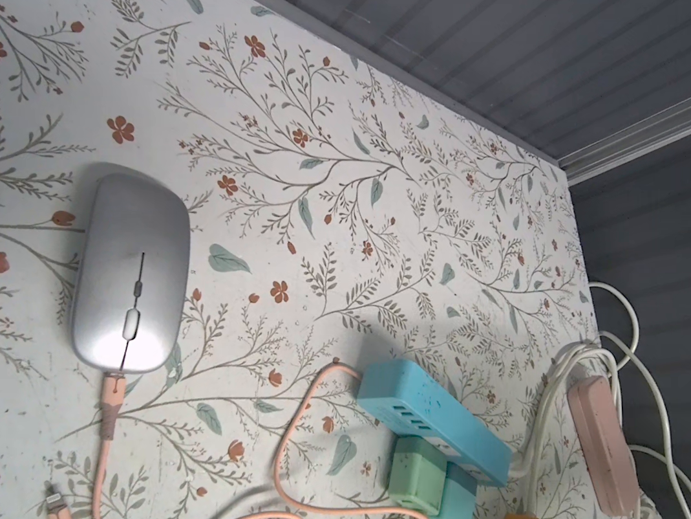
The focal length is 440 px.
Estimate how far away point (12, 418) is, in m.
0.21
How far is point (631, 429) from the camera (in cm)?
69.8
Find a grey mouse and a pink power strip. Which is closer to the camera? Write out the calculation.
Grey mouse: at (137, 251), depth ≈ 24.0 cm
Pink power strip: at (594, 413), depth ≈ 56.3 cm
Comparison: 24.0 < 56.3
Answer: grey mouse
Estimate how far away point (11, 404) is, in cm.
21.2
